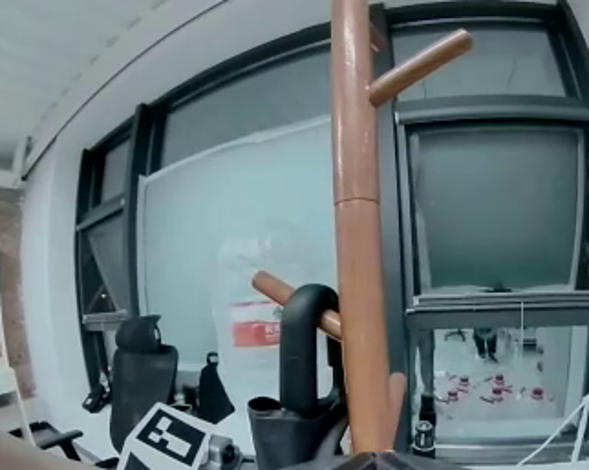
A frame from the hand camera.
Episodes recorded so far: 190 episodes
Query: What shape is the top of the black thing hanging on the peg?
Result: It is curved into a loop like an upside-down U.
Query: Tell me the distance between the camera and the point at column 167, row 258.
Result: 174.3cm.
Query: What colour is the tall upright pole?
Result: The tall upright pole is brown.
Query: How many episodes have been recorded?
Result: 190 episodes have been recorded so far.
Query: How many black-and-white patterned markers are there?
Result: There is one black-and-white patterned marker.
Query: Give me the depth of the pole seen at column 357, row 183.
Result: 18.1cm.
